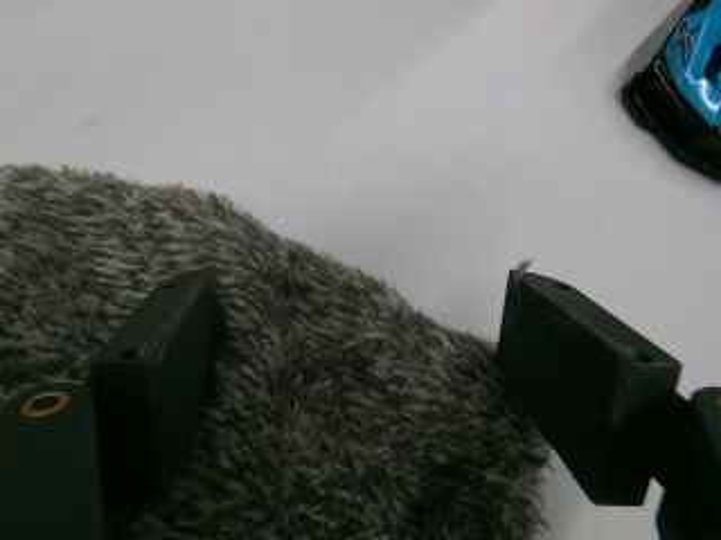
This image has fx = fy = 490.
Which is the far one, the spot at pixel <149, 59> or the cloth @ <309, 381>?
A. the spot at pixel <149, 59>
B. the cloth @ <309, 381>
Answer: A.
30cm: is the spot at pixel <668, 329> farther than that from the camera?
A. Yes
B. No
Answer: B.
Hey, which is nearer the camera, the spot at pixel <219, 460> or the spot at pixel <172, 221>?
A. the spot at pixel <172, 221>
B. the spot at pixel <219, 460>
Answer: B.
